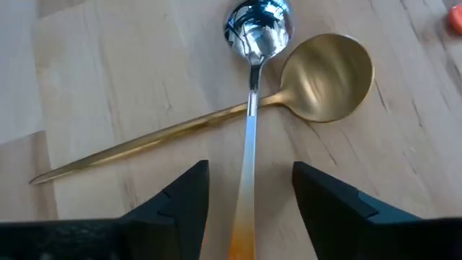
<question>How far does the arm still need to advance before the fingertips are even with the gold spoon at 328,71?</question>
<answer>Around 0.7 cm to go.</answer>
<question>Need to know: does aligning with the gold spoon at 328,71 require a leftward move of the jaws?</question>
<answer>no</answer>
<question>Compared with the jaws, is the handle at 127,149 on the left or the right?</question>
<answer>Should be left.</answer>
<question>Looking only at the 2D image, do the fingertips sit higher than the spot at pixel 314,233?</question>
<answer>Yes.</answer>
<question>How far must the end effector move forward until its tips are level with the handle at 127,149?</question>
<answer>1.2 cm or so.</answer>
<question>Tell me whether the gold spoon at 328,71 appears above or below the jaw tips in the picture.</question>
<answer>The gold spoon at 328,71 appears above the jaw tips in the picture.</answer>
